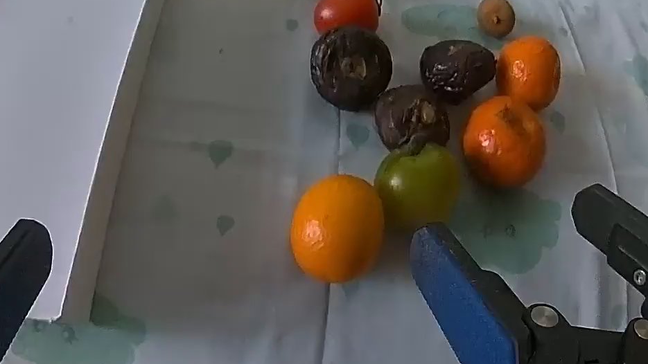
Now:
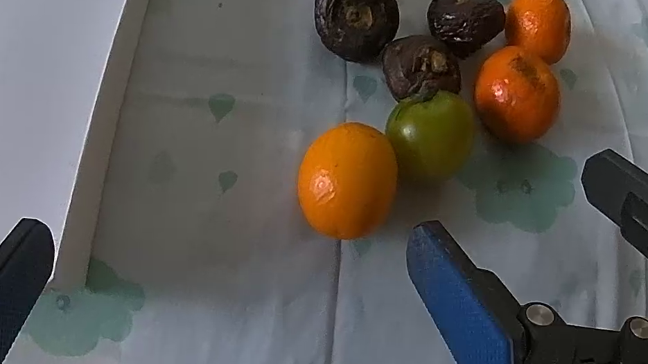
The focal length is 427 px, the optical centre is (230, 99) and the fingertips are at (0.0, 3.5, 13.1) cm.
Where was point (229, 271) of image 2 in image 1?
[226, 308]
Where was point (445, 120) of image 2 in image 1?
[432, 171]
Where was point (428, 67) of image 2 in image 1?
[418, 119]
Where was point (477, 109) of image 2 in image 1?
[465, 157]
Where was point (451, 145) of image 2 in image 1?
[437, 194]
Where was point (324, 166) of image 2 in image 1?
[315, 216]
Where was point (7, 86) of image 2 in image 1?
[15, 123]
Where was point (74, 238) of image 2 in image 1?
[80, 274]
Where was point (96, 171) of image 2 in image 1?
[101, 212]
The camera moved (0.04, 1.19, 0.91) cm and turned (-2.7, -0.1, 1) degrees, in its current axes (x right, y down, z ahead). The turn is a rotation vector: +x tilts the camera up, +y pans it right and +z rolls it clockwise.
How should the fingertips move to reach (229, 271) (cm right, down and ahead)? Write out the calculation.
In image 1: (226, 308)
Lens distortion: too large to triangulate
Depth ~ 14.9 cm
Right of the camera ~ 0.0 cm
Down from the camera ~ 6.4 cm
From the fingertips = (right, down, depth) - fingertips = (0.0, 6.4, 14.9) - (0.0, 3.5, 13.1) = (0.0, 2.9, 1.8) cm
Would the fingertips close on that exact spot? no
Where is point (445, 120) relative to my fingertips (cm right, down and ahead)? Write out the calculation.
In image 1: (432, 171)
Lens distortion: too large to triangulate
Depth ~ 14.1 cm
Right of the camera ~ 7.8 cm
Down from the camera ~ 0.8 cm
From the fingertips = (right, down, depth) - fingertips = (7.8, 0.8, 14.1) - (0.0, 3.5, 13.1) = (7.8, -2.7, 1.0) cm
Would the fingertips close on that exact spot? no
